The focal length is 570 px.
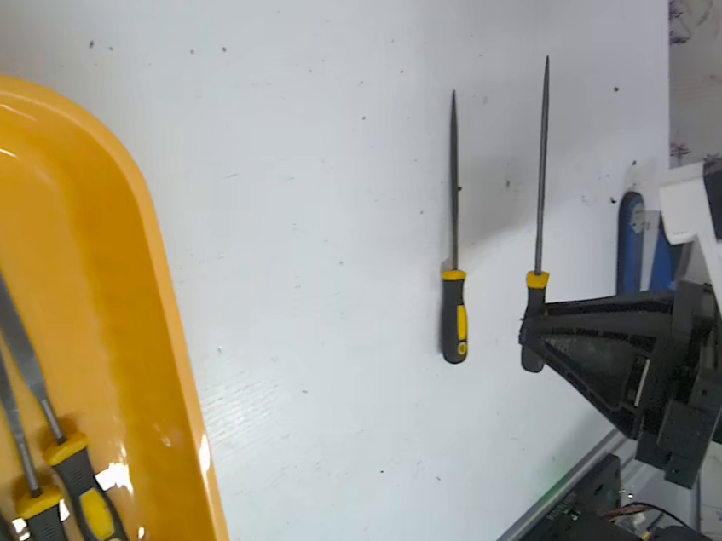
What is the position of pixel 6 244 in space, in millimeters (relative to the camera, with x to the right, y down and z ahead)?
(-144, -10, 234)

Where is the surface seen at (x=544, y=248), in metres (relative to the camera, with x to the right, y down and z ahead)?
(0.155, -0.018, 0.484)

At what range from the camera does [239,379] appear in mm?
315

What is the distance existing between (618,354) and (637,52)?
35.8 cm

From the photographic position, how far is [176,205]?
28.0 centimetres

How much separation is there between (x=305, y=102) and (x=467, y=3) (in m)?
0.15

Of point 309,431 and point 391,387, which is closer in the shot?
point 309,431

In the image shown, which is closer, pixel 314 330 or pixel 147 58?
pixel 147 58

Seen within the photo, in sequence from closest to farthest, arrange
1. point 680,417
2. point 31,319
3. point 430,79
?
point 31,319 → point 680,417 → point 430,79

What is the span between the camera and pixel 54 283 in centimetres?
24.8

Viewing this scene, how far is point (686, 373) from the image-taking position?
0.934 feet

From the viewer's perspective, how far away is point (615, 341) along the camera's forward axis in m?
0.31

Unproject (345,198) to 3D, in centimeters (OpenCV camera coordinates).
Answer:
(-0.9, -4.1, 34.4)

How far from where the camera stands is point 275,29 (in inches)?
11.78

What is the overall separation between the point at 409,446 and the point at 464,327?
88 mm

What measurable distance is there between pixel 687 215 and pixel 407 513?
26.6 centimetres

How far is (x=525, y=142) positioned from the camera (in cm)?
45.1

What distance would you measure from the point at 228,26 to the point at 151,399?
0.564 feet

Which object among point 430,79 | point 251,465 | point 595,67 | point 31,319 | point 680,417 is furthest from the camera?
point 595,67

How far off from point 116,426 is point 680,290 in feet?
0.95

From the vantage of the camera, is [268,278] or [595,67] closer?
[268,278]

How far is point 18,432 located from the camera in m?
0.24

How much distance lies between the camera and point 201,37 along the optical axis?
0.904 ft
